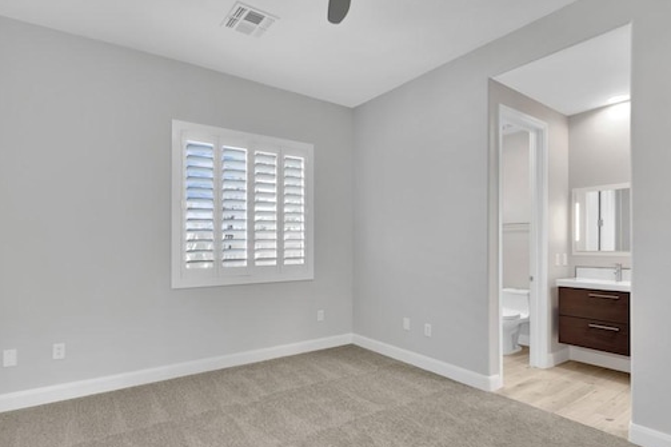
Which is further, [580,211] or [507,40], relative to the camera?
[580,211]

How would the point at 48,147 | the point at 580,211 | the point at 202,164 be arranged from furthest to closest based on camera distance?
the point at 580,211, the point at 202,164, the point at 48,147

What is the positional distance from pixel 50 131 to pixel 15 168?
1.18 feet

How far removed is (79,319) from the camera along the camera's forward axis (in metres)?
2.81

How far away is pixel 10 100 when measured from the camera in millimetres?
2630

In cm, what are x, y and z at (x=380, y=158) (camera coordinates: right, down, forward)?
(48, -70, 420)

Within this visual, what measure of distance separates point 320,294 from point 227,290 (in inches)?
43.7

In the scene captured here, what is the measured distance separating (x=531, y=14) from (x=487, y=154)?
0.99m

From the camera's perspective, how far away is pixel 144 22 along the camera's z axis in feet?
9.09

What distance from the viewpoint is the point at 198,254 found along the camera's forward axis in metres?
3.35

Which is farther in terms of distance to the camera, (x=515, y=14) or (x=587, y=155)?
(x=587, y=155)

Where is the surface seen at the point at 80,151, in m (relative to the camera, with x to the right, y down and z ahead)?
(-1.97, -0.55, 2.88)

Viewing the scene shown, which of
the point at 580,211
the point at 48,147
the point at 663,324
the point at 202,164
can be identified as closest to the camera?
the point at 663,324

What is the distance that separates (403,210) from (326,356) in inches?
67.5

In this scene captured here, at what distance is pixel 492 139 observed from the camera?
3206 mm

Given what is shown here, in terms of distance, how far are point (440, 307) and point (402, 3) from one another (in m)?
2.45

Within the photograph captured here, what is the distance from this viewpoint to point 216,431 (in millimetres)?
2333

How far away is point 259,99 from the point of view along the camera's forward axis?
3.85 metres

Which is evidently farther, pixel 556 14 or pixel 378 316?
pixel 378 316

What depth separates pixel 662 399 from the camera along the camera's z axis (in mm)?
2231

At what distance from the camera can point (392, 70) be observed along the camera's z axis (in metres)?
3.64

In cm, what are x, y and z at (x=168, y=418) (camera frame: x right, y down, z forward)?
(-113, 132, 248)

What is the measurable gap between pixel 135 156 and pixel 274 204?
1315 millimetres
